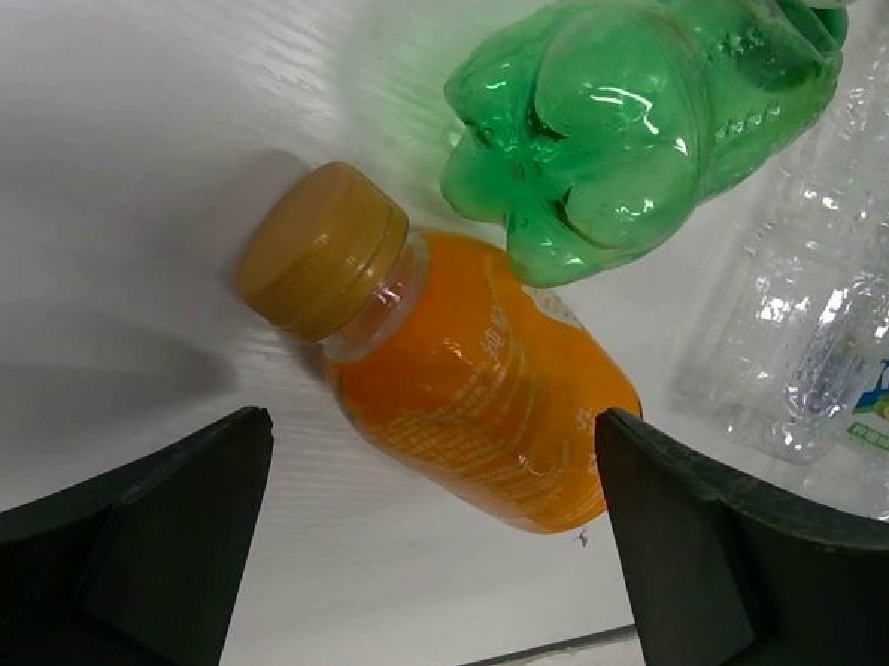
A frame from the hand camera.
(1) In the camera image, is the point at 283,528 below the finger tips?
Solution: yes
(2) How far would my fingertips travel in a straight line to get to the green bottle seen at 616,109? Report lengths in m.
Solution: 0.083
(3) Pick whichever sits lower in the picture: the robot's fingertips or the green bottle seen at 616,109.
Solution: the robot's fingertips
